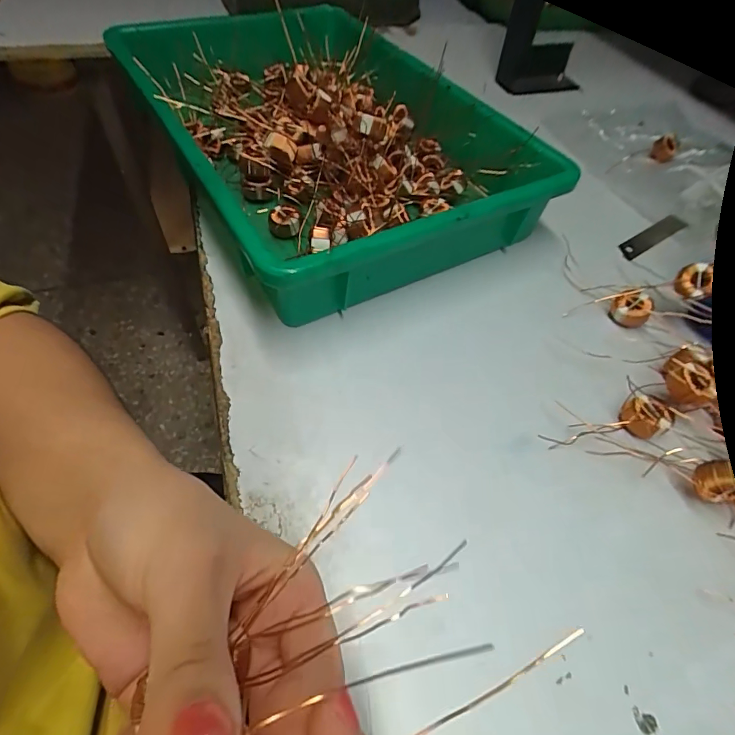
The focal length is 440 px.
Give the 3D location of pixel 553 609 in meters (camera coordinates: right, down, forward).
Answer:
(0.085, 0.111, 0.201)

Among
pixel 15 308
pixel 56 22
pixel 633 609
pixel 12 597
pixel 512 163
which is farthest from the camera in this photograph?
pixel 56 22

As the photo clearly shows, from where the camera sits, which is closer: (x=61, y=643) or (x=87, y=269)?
(x=61, y=643)

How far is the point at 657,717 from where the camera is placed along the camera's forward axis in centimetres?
18.0

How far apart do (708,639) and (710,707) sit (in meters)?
0.026

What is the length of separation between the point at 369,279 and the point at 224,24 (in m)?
0.384

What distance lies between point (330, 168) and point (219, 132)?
0.351ft

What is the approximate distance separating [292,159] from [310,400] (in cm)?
21.0

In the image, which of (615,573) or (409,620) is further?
(615,573)

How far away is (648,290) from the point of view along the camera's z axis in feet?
0.982

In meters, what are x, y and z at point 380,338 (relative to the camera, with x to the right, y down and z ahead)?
(0.008, -0.019, 0.286)

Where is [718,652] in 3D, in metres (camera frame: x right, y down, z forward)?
(0.155, 0.126, 0.195)

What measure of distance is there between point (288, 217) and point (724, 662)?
34.8cm

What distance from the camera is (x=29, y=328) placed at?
26.1 cm

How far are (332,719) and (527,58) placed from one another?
0.631 metres

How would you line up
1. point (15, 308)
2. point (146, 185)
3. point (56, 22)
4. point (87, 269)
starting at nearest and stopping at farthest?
1. point (15, 308)
2. point (146, 185)
3. point (56, 22)
4. point (87, 269)

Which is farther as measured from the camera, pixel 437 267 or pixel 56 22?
pixel 56 22

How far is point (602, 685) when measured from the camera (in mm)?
185

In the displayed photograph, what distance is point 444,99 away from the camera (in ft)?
1.208

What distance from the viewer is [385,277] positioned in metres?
0.289

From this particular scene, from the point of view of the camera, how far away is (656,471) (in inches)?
9.59

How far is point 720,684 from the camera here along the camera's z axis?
0.188 meters

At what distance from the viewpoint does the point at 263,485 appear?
0.734 feet
